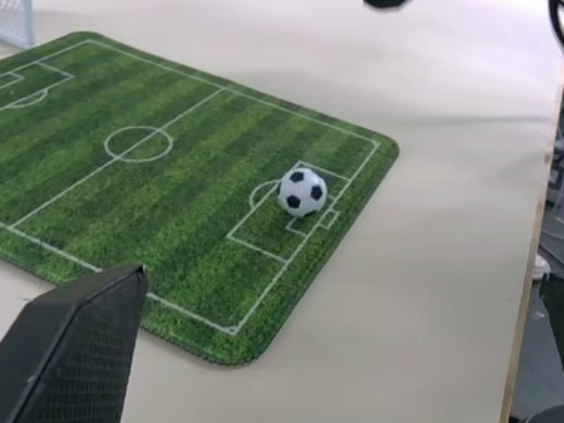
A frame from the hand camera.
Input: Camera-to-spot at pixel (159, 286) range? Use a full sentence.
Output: The photo places the spot at pixel (159, 286) at a depth of 0.225 m.
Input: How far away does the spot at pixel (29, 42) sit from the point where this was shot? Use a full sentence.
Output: Measured from the camera, the spot at pixel (29, 42) is 0.392 m away.
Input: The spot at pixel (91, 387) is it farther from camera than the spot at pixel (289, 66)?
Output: no
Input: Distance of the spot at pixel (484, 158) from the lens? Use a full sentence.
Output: Relative to the camera, the spot at pixel (484, 158) sits at a depth of 0.350 m.
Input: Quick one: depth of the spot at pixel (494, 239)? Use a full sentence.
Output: In this image, the depth of the spot at pixel (494, 239) is roughly 0.282 m.
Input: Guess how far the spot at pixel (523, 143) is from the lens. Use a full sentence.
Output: The photo places the spot at pixel (523, 143) at a depth of 0.374 m.
